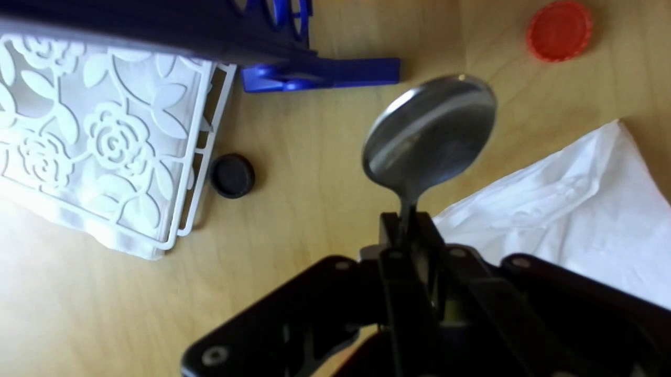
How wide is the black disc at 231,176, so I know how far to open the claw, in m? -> ~0.032 m
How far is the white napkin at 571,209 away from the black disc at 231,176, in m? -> ~0.220 m
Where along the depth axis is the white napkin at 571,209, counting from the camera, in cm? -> ~23.3 cm
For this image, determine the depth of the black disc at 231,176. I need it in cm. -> ~26.9 cm
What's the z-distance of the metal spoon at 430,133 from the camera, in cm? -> ~13.8 cm
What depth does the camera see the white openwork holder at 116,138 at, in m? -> ~0.244 m
